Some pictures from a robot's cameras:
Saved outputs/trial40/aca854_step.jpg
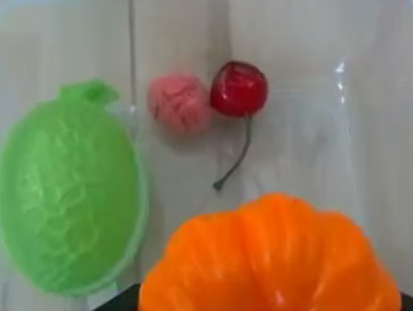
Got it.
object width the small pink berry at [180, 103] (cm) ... 2.5
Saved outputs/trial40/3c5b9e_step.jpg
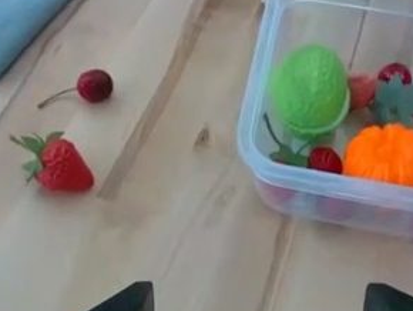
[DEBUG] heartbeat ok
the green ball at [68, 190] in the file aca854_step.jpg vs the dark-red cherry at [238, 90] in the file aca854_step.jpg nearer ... green ball
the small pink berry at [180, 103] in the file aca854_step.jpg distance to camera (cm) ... 18.4
